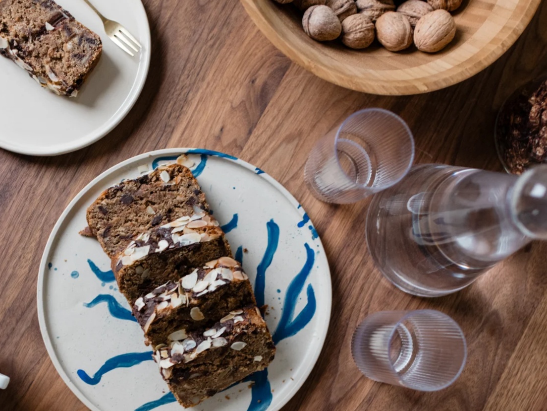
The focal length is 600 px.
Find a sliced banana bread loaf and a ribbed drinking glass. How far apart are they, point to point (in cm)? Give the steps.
Sliced banana bread loaf: pixel (144, 206), depth ≈ 53.4 cm
Ribbed drinking glass: pixel (410, 349), depth ≈ 53.5 cm
Gap across the image ≈ 26.8 cm
Depth gap = 53.5 - 53.4 = 0.1 cm
Total distance = √(gap across the image² + depth gap²) = √(26.8² + 0.1²) = 26.8 cm
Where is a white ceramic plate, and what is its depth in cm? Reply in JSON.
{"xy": [118, 339], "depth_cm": 54.9}
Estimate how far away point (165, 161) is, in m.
0.552
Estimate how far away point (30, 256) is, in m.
0.557
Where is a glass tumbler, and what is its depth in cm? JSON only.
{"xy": [359, 157], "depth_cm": 53.8}
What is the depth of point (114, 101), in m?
0.553
